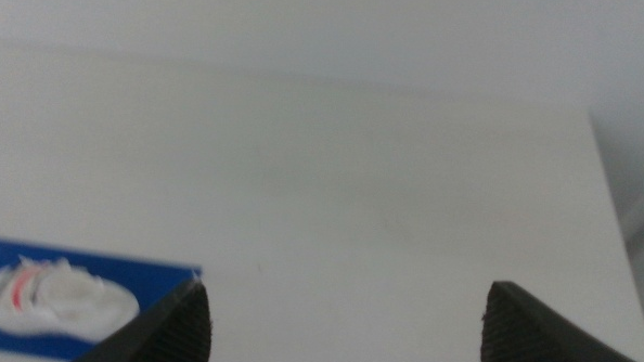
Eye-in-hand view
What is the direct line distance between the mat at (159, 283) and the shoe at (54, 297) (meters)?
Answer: I get 0.086 m.
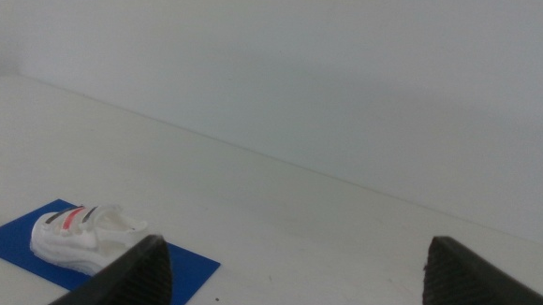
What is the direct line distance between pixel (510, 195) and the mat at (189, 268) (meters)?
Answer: I get 0.458 m.
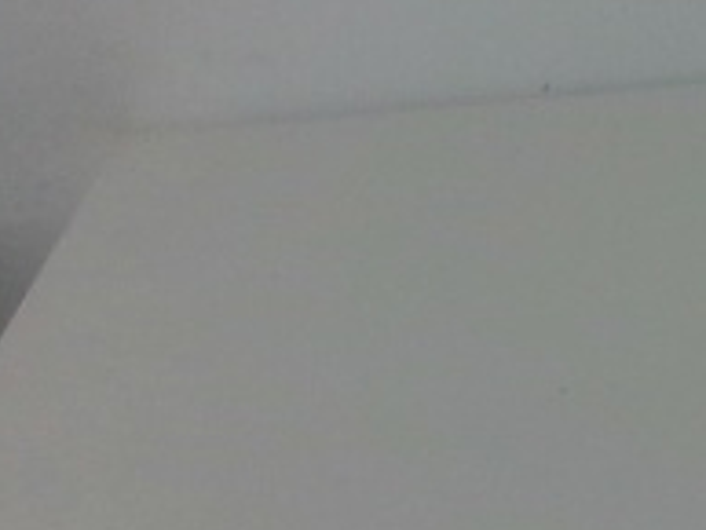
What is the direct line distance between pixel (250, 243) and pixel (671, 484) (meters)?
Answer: I get 0.215 m.
